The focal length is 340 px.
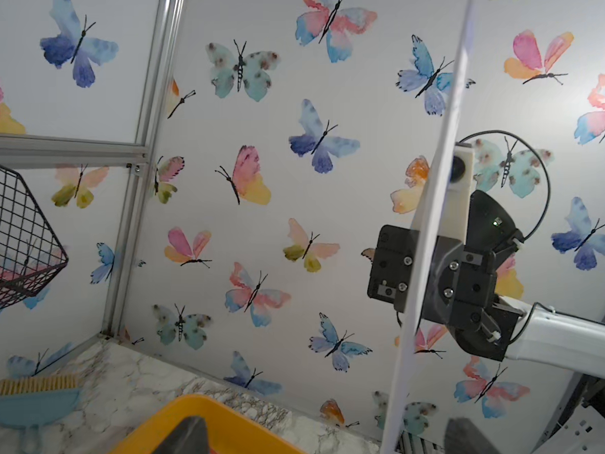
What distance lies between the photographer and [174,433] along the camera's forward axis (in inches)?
3.39

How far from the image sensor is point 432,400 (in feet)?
2.487

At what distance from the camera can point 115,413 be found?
24.20 inches

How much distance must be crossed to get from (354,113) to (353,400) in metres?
0.601

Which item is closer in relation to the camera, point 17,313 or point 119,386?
point 17,313

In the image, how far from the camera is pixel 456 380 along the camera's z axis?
0.740 meters

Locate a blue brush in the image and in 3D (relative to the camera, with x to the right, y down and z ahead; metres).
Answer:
[35, 401], at (-0.432, 0.266, 0.578)

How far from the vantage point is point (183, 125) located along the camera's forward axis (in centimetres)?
74.1

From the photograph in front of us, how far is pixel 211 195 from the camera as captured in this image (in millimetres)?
760

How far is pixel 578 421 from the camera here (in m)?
0.411

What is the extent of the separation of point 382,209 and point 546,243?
0.331m

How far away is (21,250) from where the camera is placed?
54.4 centimetres

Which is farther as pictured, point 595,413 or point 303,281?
point 303,281

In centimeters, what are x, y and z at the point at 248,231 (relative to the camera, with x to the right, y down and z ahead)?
(-11.6, 1.1, 76.3)

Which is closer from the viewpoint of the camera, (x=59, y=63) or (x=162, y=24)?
(x=59, y=63)

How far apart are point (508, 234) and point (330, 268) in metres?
0.461

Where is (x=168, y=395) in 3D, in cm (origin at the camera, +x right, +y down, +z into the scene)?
(-26.1, 31.1, 68.5)

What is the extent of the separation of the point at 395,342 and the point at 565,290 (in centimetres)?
36.2
